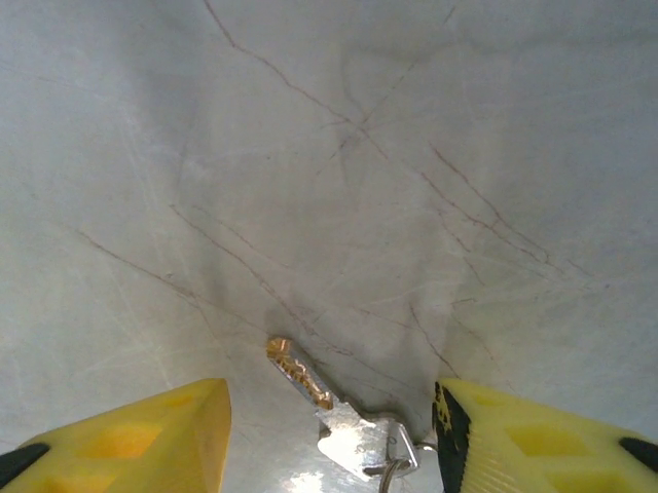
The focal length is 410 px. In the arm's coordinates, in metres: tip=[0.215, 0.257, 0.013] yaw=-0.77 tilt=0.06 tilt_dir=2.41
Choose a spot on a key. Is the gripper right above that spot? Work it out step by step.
Key: pixel (307, 378)
Where the gripper would land: (331, 389)
Offset right in the picture ~ -0.005 m
Offset up in the picture ~ 0.004 m
Picture right, in the arm's axes = (cos(yaw), sin(yaw)) = (cos(-0.77), sin(-0.77)) = (0.718, -0.696)
Picture up, in the arm's axes = (-sin(yaw), cos(yaw)) = (0.696, 0.718)
Move = offset right * picture right + offset up * picture up = -0.005 * (0.718, -0.696) + 0.004 * (0.696, 0.718) = (-0.001, 0.006) m
Target = tip + move = (0.215, 0.257) + (-0.001, 0.006) = (0.214, 0.263) m
Length of the move = sqrt((-0.001)**2 + 0.006**2) = 0.006 m
Lined up (within 0.02 m)? 0.006 < 0.02, so yes
